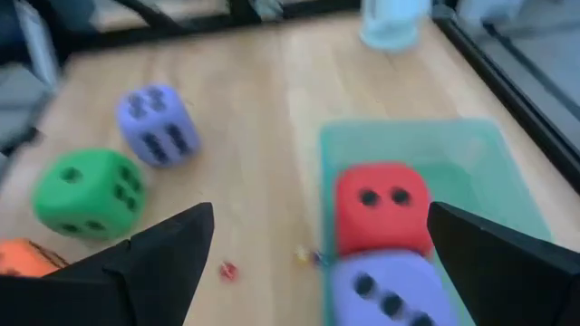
Q1. Ignore everything else; how wide is the purple die near (156, 125)?
A1. 7.8 centimetres

Q2. Between the green die near (89, 191) and the teal tray, which is nearer the lens?
A2. the green die

Q3. distance from camera to the purple die near (156, 125)?
A3. 34.9 centimetres

